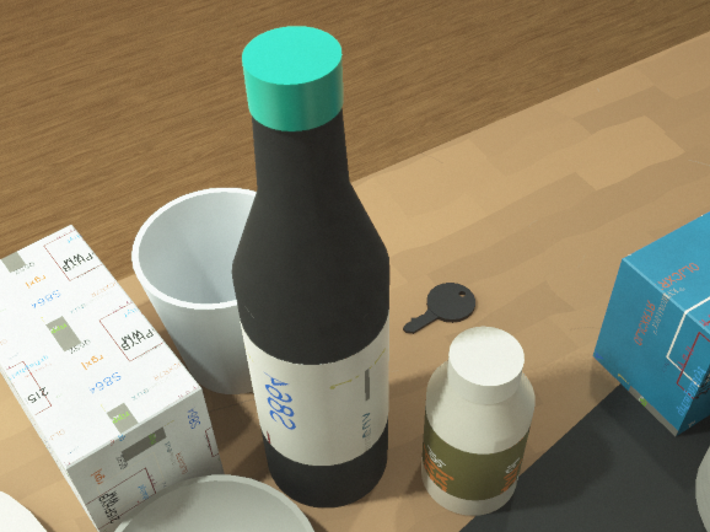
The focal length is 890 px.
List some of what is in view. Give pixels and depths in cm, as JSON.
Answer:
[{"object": "key", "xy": [444, 306], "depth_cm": 49.6}, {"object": "bottle", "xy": [311, 279], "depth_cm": 30.7}]

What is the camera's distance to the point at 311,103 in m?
0.26

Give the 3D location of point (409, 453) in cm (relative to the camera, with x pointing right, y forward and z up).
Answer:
(2.7, 43.6, -9.3)

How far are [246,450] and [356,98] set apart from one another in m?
1.68

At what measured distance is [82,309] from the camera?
403 mm

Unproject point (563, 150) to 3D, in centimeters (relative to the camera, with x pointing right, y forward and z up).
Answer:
(13.6, 58.8, 7.5)

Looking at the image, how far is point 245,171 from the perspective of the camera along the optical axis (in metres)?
1.89

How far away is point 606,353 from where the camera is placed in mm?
460

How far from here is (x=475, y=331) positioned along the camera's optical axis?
367 mm

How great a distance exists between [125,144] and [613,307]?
1.67m

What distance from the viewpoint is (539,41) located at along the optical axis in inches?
85.91

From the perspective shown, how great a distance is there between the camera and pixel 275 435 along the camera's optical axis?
383mm

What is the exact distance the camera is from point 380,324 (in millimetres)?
339

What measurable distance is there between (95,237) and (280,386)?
1.50m
